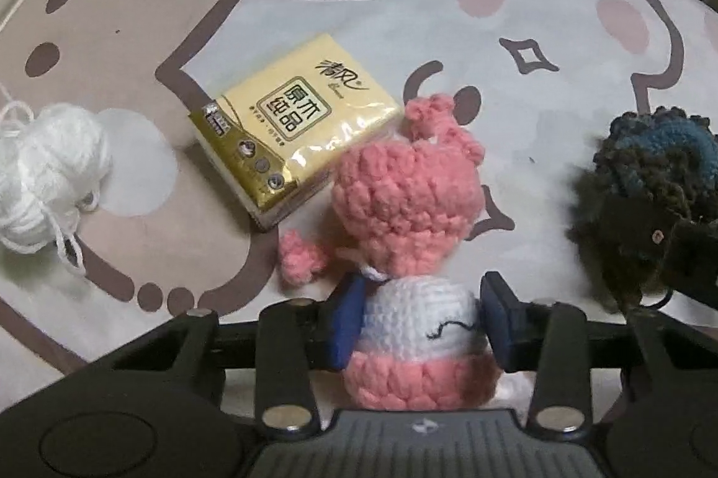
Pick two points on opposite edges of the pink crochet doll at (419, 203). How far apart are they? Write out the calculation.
Actual size ≈ 4.4 cm
Edge pixels: (380, 140), (450, 253)
Size in the image = √((450 − 380)² + (253 − 140)²) = 133 px
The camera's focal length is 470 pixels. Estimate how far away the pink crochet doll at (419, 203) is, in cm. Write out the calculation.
Depth = focal length × actual size / size in the image = 470 × 4.4 / 133 = 15.5 cm
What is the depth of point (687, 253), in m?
0.13
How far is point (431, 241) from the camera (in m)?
0.15
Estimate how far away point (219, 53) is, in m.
0.21
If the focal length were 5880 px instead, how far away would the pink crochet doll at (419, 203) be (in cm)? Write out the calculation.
Depth = focal length × actual size / size in the image = 5880 × 4.4 / 133 = 194.5 cm
